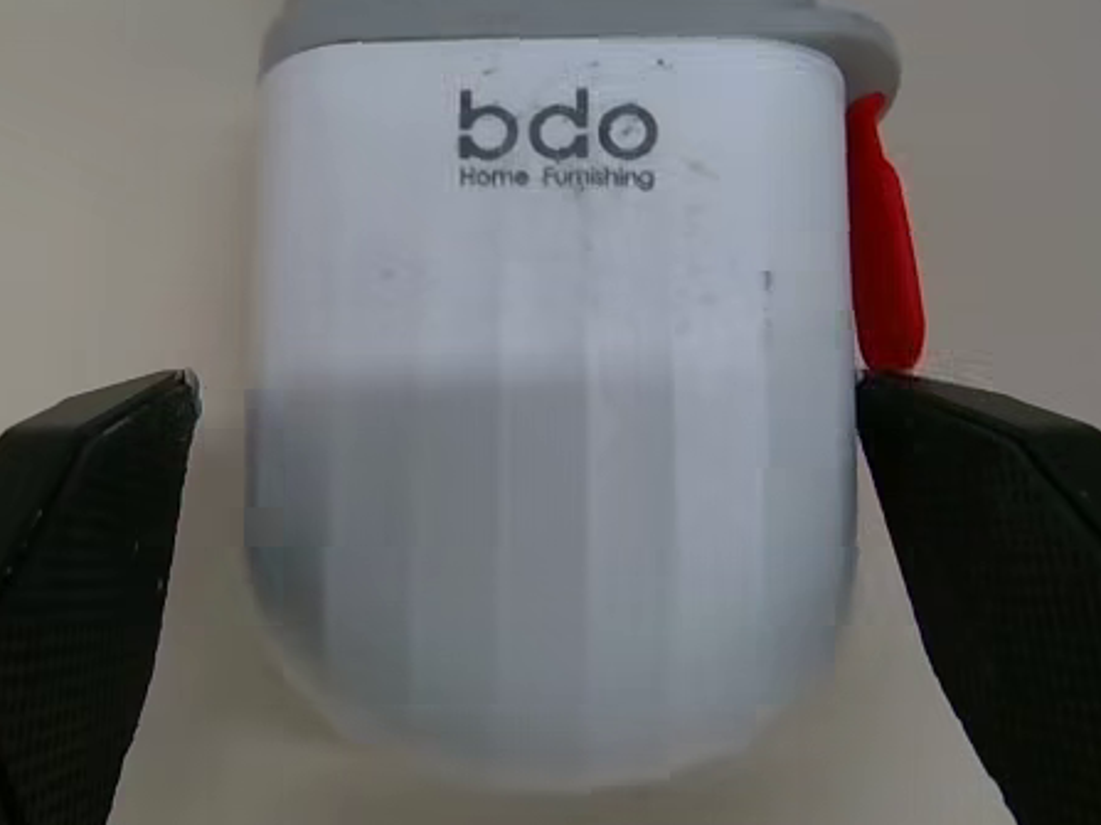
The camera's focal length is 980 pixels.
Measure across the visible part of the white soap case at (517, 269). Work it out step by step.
True size ≈ 7.0 cm
Opposite edges: (257, 259), (914, 285)
Size in pixels = sqrt((914 - 257)^2 + (285 - 259)^2) = 658 px
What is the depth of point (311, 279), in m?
0.09
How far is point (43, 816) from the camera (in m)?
0.07
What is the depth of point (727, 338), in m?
0.09
